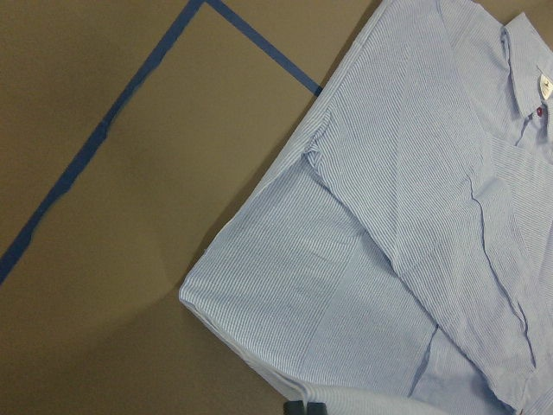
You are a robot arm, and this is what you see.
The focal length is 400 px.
How far is pixel column 44, row 66 from where the picture was taken? Report lengths in cm. A rough figure will do.
Answer: ~29 cm.
Does the gap between the lens and pixel column 135, row 87 exceed 57 cm?
Answer: No.
Give me the depth of pixel column 19, row 178. Report lengths in cm. A rough figure will do.
Answer: ~28 cm.
What is the Euclidean distance between pixel column 19, row 178 and pixel column 539, row 75? Report lengths in cm. A rough figure will do.
Answer: ~56 cm.
distance pixel column 135, row 87 and pixel column 499, row 376
Report lengths in cm. A rough figure will do.
Answer: ~49 cm.
What is the true 3D distance from pixel column 44, row 66 to pixel column 129, row 159? Report lengths in cm. A rough figure will do.
Answer: ~9 cm.
distance from camera to pixel column 476, row 51? Report lengths in cm. A rough figure will do.
Answer: ~45 cm.
